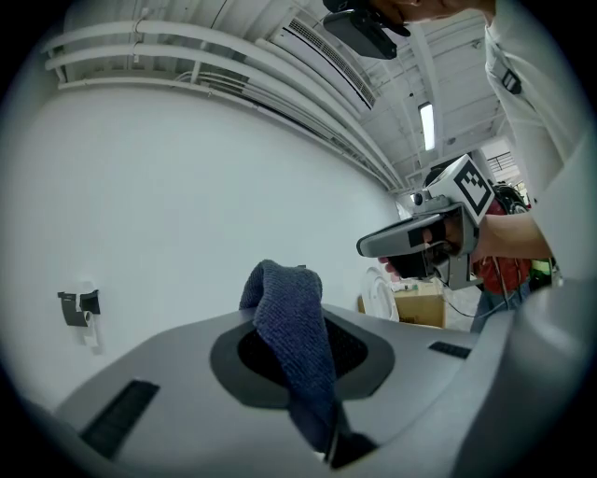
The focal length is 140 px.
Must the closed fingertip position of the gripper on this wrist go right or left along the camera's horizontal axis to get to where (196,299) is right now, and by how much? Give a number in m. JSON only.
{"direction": "left", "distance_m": 0.470}

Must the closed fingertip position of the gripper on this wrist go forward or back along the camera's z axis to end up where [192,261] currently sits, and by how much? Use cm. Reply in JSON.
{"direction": "forward", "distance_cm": 45.4}

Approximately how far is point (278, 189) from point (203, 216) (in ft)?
1.80

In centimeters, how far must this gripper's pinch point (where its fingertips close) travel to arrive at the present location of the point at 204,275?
66.4

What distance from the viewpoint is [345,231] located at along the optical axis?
1451 millimetres

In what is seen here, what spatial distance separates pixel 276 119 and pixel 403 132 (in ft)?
7.00

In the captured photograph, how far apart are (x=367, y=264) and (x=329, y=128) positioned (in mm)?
1719

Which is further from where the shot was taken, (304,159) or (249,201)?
(304,159)

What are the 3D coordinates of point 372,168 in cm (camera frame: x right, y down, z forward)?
(146.8, -135.8, 240.2)

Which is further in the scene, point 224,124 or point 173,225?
point 224,124

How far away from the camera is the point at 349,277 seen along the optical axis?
1308mm

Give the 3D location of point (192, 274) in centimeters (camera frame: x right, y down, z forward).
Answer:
(-48.3, 16.7, 55.2)

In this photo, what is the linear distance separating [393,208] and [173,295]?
4.48 meters

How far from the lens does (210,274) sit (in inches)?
23.77

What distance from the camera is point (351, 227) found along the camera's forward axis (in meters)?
1.56

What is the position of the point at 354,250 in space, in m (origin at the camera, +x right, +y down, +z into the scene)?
(0.636, 0.142, 1.493)

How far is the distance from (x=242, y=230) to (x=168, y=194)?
431 millimetres

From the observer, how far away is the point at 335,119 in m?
1.23

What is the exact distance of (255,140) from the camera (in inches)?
37.95

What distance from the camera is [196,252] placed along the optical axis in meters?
0.58

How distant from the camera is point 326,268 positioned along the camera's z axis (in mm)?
1122

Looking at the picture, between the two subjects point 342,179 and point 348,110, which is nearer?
point 348,110

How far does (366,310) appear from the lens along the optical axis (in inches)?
34.22

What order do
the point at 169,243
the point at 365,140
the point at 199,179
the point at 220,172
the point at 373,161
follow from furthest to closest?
the point at 373,161 → the point at 365,140 → the point at 220,172 → the point at 199,179 → the point at 169,243

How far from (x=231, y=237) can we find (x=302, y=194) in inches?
27.36

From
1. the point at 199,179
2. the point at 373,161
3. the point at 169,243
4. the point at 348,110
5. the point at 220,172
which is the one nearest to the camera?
the point at 169,243

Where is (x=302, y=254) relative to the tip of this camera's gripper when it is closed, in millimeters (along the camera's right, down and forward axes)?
(29, 65, 891)
